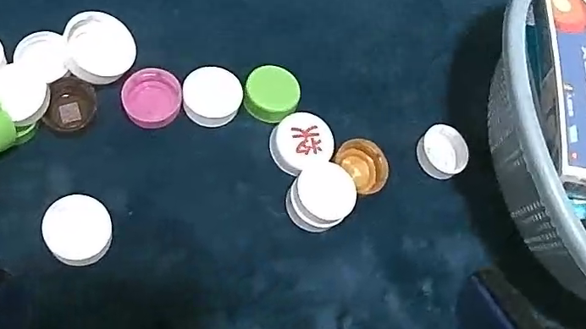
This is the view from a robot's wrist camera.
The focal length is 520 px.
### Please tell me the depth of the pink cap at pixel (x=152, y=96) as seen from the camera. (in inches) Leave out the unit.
10.3

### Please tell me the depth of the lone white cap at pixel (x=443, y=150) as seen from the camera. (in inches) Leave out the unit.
11.2

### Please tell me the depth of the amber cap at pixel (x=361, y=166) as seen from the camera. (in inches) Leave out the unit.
10.6

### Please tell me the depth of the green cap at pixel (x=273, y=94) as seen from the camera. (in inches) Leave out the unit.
10.7

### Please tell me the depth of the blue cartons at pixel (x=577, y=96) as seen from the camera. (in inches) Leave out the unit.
9.1

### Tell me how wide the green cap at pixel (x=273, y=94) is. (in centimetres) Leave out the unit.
3.0

